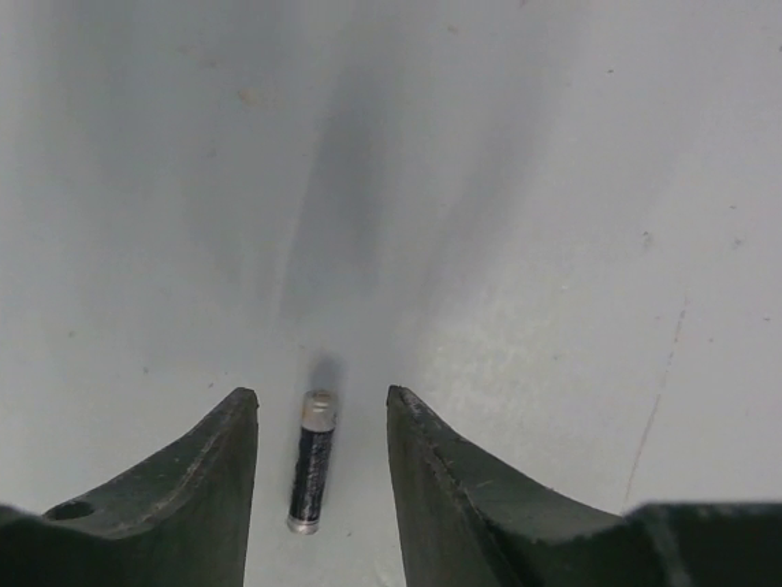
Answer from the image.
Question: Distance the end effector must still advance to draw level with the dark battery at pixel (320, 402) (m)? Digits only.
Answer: 0.009

